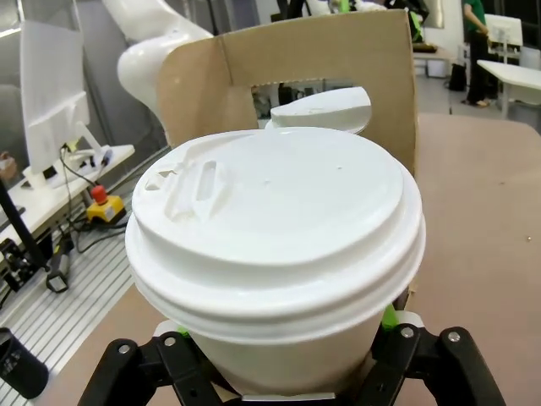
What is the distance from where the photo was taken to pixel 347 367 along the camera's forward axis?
0.093m

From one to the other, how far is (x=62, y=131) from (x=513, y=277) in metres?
0.964

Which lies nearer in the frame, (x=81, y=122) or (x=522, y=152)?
(x=522, y=152)

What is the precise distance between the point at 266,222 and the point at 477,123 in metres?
0.681

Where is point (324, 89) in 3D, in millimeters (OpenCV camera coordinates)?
(339, -768, 1835)

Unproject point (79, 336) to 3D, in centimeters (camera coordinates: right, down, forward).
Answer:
(-34.3, 22.5, 44.3)

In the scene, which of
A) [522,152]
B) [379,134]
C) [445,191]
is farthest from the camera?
[522,152]

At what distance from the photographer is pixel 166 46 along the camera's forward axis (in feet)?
1.680

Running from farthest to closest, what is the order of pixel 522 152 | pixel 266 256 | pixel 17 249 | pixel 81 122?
pixel 81 122 → pixel 17 249 → pixel 522 152 → pixel 266 256

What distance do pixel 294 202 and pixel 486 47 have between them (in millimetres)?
4308

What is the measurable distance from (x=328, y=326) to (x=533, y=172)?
0.514 meters

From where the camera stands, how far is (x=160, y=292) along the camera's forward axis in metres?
0.069

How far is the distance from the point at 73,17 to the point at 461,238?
12.640 ft

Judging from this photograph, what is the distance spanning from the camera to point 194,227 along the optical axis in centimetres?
7.4

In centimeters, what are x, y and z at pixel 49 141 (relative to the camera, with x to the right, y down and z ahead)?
(-53.3, -16.5, 59.3)

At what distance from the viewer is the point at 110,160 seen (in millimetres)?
829

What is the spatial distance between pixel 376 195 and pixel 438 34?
20.183 ft

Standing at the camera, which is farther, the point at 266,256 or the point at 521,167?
the point at 521,167

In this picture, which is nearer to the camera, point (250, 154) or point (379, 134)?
point (250, 154)

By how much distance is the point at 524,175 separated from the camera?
361 millimetres

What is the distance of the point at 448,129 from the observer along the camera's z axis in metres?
0.540

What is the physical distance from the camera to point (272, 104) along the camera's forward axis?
7.195 ft

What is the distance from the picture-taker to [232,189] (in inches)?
3.43
